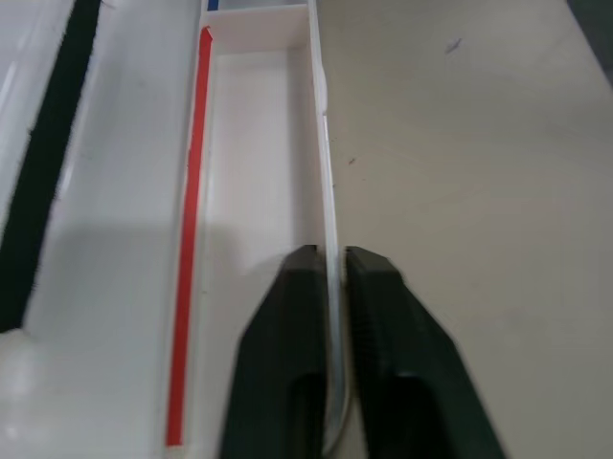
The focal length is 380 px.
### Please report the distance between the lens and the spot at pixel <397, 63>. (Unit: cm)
About 13.0 centimeters

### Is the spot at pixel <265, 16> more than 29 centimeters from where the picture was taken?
No

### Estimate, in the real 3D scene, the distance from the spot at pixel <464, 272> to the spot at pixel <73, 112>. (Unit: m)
About 0.126 meters

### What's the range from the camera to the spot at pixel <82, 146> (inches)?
About 4.5 inches

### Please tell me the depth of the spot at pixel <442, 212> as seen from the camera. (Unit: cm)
About 10.7 centimeters

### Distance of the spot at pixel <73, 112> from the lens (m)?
About 0.117 meters

